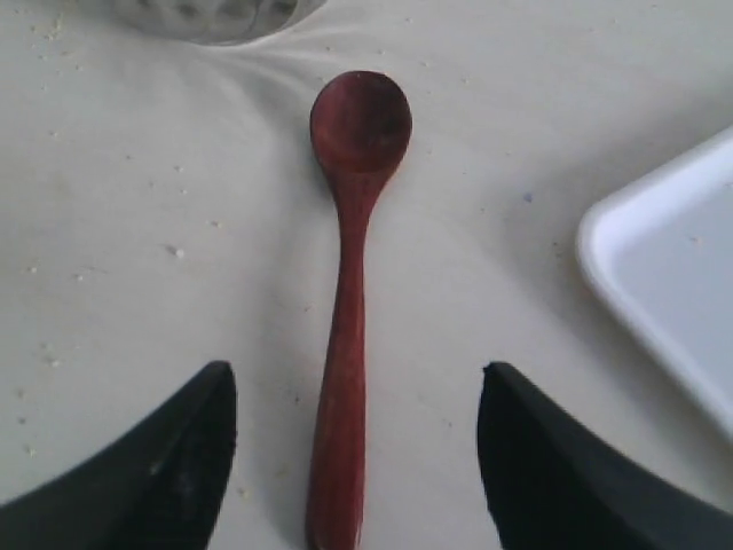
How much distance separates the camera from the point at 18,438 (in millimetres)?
162

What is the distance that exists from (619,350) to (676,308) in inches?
1.27

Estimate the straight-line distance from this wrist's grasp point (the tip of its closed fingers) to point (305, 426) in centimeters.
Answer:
6.0

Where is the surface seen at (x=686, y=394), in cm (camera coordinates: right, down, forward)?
(11.0, 4.9, 19.5)

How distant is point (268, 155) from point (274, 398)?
10.2 cm

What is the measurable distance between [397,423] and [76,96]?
0.184m

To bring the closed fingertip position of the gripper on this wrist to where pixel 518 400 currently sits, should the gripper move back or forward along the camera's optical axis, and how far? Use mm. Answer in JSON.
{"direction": "back", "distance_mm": 21}

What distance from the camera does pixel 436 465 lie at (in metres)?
0.171

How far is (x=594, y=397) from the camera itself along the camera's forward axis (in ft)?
0.627

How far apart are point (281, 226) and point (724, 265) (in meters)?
0.178

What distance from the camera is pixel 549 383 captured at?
0.192 metres

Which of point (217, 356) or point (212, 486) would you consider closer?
point (212, 486)

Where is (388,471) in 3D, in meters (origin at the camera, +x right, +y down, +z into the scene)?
(0.007, 0.066, 0.169)

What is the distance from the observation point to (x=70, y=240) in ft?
0.652

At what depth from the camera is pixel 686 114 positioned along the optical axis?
0.282 metres

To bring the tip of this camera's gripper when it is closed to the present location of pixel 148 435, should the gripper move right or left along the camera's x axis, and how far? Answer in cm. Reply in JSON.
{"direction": "left", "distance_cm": 3.1}

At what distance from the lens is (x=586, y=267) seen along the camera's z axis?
0.212 m

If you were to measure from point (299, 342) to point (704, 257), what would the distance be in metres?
0.167

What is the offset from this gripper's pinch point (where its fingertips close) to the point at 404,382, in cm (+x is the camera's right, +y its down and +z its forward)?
(1.4, 1.1, 6.5)

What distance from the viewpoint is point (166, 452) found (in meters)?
0.080

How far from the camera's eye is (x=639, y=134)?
26.9 centimetres

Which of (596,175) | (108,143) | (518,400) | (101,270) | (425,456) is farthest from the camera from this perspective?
(596,175)

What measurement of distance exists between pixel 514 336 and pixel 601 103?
14.3cm

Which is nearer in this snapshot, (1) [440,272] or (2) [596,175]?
(1) [440,272]

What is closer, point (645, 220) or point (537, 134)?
point (645, 220)

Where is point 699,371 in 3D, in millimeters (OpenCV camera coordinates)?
(117, 42, 200)

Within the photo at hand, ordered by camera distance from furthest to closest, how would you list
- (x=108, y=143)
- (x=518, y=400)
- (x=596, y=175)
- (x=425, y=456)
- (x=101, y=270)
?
(x=596, y=175) → (x=108, y=143) → (x=101, y=270) → (x=425, y=456) → (x=518, y=400)
